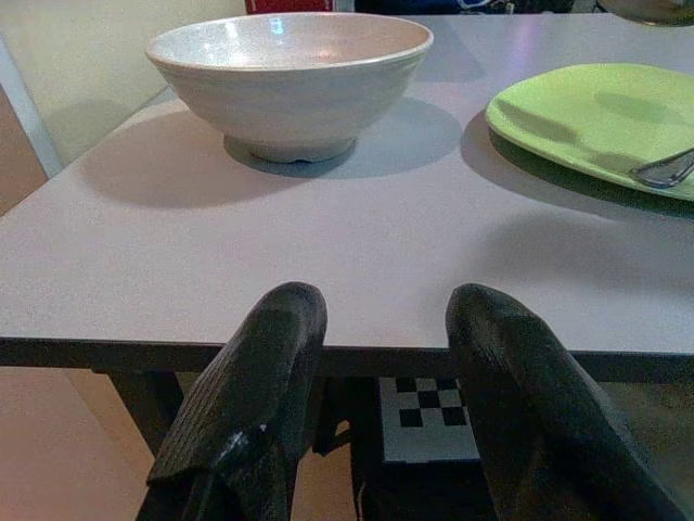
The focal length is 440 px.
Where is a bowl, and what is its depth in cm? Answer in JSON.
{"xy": [286, 81], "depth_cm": 20.0}
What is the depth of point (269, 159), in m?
0.28
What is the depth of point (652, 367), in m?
0.16
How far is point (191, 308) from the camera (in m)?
0.18
